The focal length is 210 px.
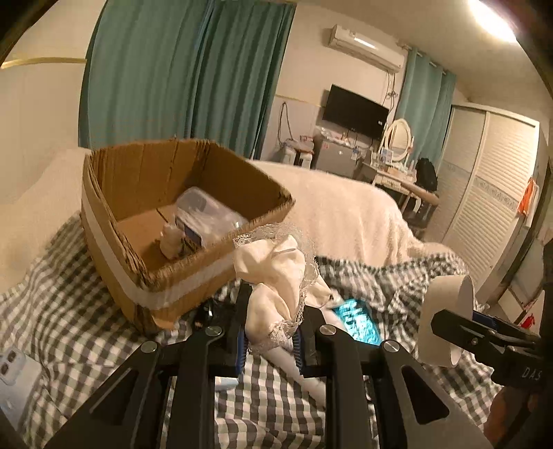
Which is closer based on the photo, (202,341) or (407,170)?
(202,341)

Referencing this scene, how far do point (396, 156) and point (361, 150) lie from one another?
0.456 metres

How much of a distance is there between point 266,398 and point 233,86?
2467 mm

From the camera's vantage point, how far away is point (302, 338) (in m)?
0.077

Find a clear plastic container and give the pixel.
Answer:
(207, 214)

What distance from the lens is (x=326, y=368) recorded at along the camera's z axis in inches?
2.55

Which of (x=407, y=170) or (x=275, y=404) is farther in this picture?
(x=407, y=170)

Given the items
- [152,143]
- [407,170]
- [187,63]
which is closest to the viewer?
[152,143]

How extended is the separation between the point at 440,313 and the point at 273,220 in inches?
9.04

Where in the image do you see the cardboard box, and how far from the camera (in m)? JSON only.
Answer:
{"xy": [114, 221], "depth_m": 0.142}

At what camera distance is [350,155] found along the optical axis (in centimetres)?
186.6

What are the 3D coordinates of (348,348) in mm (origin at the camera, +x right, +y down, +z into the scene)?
(29, 42, 66)

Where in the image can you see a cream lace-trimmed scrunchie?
(277, 273)

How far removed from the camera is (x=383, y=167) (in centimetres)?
196.8

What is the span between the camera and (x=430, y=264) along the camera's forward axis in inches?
14.87

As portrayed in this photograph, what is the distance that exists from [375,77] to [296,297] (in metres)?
2.686

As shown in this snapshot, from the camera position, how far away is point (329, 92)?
1.792 meters

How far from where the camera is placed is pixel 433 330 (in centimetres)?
10.4

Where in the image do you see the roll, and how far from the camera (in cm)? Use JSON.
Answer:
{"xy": [437, 296], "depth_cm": 11.4}

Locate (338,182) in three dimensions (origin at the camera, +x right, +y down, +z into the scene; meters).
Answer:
(0.232, -0.177, 0.667)

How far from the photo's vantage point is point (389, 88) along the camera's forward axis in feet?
5.641
